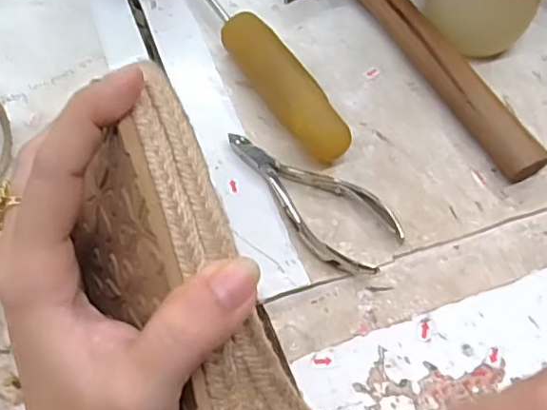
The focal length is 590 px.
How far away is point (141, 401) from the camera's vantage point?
0.168m

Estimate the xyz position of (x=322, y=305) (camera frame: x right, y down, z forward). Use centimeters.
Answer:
(2.3, 4.7, 27.2)

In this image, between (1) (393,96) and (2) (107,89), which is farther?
(1) (393,96)

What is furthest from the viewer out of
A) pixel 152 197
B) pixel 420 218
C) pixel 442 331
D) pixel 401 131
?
pixel 401 131

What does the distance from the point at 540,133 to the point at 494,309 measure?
0.396ft

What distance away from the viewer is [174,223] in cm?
18.1

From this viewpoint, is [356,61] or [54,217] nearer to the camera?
[54,217]

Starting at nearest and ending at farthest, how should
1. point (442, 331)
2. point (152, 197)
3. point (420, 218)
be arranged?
point (152, 197), point (442, 331), point (420, 218)

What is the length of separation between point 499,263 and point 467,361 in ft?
0.182

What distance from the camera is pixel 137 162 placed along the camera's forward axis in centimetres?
18.4

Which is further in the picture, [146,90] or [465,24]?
[465,24]

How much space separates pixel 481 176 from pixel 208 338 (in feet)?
0.678

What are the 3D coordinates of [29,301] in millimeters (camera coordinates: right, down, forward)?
(-77, 30, 185)

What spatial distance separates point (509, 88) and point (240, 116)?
0.165m

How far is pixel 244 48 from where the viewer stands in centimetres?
32.9

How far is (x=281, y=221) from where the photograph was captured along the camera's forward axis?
0.965ft

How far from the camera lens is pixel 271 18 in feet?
1.224

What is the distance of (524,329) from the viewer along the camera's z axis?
0.274 meters

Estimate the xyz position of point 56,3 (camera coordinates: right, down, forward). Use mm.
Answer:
(-136, -127, 367)

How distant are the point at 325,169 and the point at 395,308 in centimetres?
8.2

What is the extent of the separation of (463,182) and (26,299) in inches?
8.95

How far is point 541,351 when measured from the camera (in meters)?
0.270

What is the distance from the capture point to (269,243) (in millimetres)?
287
